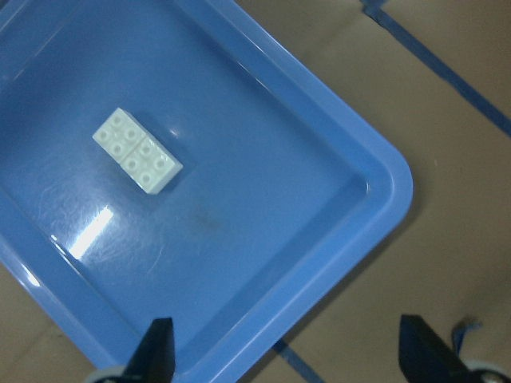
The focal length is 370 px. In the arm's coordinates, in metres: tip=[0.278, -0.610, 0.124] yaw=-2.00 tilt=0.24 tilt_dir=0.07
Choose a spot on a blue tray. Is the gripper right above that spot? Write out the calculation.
Blue tray: at (290, 187)
Going straight down, the gripper lands at: (292, 290)
Gap right in the image ≈ 0.000 m
Gap up in the image ≈ 0.075 m
Image right, in the arm's axes = (cos(yaw), sin(yaw)) = (cos(-2.00), sin(-2.00)) = (-0.416, -0.909)
Image up, in the arm's axes = (-sin(yaw), cos(yaw)) = (0.909, -0.416)
Move = gap right × image right + gap up × image up = 0.000 × (-0.416, -0.909) + 0.075 × (0.909, -0.416) = (0.068, -0.031) m
Goal = tip + move = (0.278, -0.610) + (0.068, -0.031) = (0.346, -0.641) m
Distance to move = √(0.068² + (-0.031)²) = 0.075 m
Lined up (within 0.02 m)? 0.075 ≥ 0.02, so no
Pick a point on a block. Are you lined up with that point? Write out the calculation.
Block: at (142, 157)
Going straight down, the gripper lands at: (292, 290)
Gap right in the image ≈ -0.110 m
Gap up in the image ≈ 0.099 m
Image right, in the arm's axes = (cos(yaw), sin(yaw)) = (cos(-2.00), sin(-2.00)) = (-0.416, -0.909)
Image up, in the arm's axes = (-sin(yaw), cos(yaw)) = (0.909, -0.416)
Move = gap right × image right + gap up × image up = -0.110 × (-0.416, -0.909) + 0.099 × (0.909, -0.416) = (0.136, 0.059) m
Goal = tip + move = (0.278, -0.610) + (0.136, 0.059) = (0.414, -0.551) m
Distance to move = √(0.136² + 0.059²) = 0.148 m
Lined up (within 0.02 m)? 0.148 ≥ 0.02, so no
